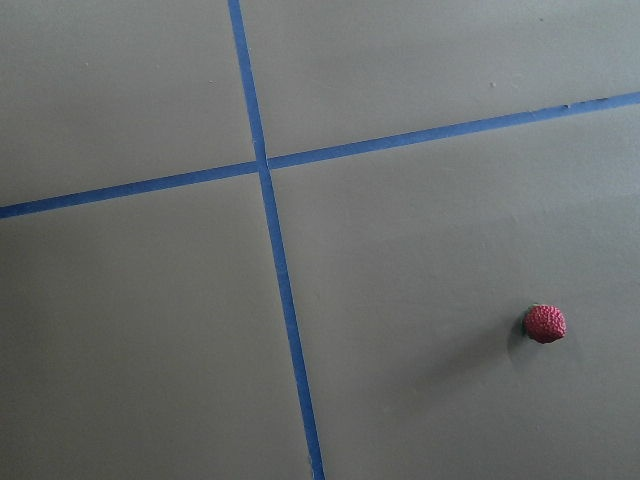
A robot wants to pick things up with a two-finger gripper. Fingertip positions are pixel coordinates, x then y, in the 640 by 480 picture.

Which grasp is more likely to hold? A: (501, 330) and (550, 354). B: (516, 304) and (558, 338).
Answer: B

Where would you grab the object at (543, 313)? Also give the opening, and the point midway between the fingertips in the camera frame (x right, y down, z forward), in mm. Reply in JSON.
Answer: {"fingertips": [[503, 301], [565, 349]], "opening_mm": 64, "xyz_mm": [175, 68, 382]}

